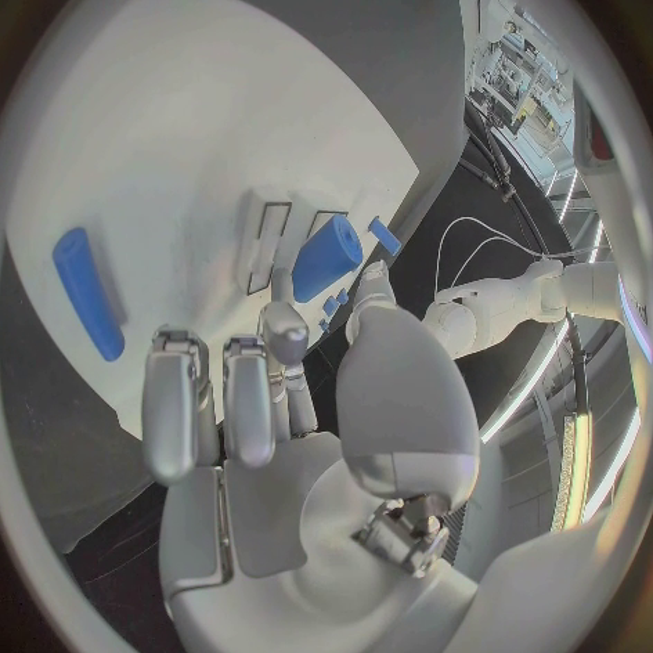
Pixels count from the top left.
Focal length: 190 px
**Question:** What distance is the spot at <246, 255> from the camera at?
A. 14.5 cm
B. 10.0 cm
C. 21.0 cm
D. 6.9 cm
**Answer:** B

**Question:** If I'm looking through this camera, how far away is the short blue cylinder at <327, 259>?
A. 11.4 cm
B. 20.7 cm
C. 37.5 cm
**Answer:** A

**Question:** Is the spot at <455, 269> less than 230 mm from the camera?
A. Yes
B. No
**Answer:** B

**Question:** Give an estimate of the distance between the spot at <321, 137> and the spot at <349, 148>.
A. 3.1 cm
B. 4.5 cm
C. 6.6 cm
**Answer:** A

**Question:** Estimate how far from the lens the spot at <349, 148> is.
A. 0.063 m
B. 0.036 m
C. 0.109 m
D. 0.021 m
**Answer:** C

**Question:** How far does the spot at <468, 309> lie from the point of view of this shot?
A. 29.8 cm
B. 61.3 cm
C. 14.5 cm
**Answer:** A

